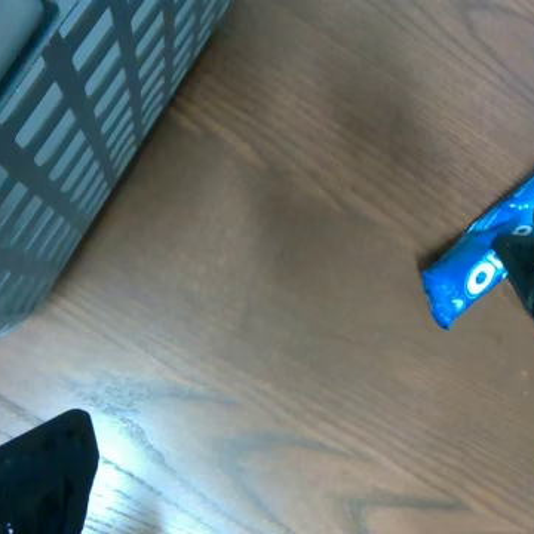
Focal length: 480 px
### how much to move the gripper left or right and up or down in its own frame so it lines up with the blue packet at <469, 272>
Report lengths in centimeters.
12.3cm to the right and 10.8cm down

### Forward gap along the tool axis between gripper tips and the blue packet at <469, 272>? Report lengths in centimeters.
29.0cm

